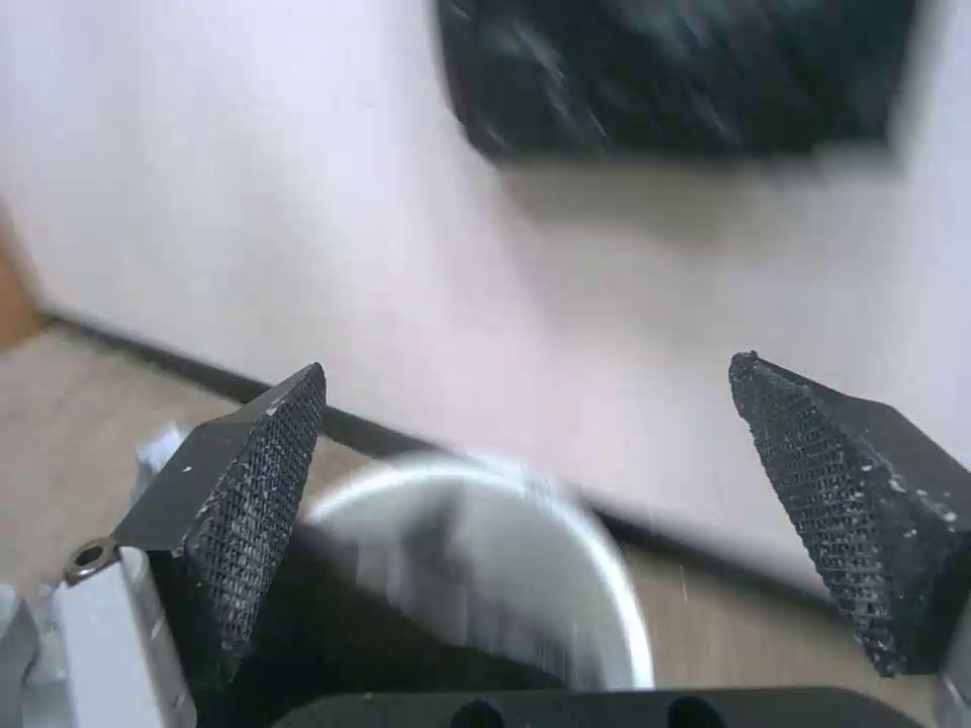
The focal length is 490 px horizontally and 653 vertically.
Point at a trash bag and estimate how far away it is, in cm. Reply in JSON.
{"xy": [551, 77], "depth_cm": 40.3}
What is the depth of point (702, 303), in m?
0.494
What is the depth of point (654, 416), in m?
0.567
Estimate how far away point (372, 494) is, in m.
0.392
